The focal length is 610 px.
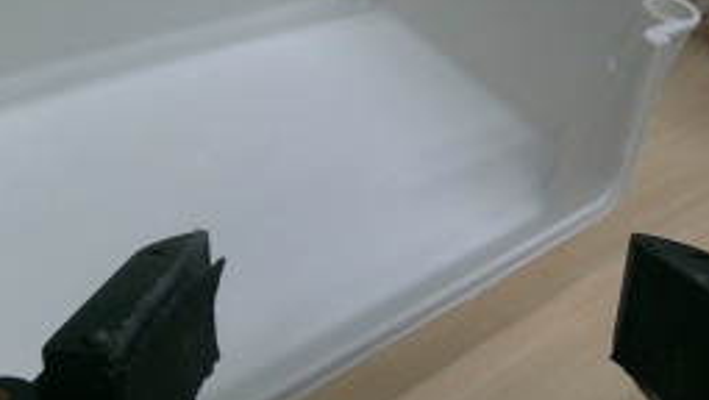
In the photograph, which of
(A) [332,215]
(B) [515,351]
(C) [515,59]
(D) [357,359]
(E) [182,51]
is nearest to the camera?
(D) [357,359]

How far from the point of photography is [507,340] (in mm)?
204

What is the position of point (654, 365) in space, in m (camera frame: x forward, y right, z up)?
(0.088, 0.045, -0.025)

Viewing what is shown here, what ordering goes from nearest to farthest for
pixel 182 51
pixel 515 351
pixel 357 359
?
pixel 357 359 < pixel 515 351 < pixel 182 51

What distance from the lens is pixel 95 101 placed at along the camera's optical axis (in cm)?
26.8

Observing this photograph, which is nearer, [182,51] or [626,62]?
[626,62]

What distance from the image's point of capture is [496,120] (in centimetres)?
28.3

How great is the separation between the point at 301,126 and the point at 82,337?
206 mm

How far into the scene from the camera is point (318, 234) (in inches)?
8.99

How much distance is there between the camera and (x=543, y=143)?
27.3 cm

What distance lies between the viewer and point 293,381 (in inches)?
6.38

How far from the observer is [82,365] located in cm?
6.6

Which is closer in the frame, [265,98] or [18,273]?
[18,273]

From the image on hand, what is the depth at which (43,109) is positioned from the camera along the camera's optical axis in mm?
262

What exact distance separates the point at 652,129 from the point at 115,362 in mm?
288

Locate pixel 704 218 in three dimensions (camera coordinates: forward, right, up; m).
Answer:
(0.254, 0.150, -0.008)

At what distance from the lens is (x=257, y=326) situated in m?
0.20

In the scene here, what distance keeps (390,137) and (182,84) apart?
9.9 cm

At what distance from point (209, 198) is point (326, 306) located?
2.62 inches

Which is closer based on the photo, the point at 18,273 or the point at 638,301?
the point at 638,301

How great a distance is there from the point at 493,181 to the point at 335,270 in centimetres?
8.3

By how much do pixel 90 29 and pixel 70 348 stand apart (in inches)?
9.65

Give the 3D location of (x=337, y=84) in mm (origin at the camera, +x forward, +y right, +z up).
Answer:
(292, -8, 55)
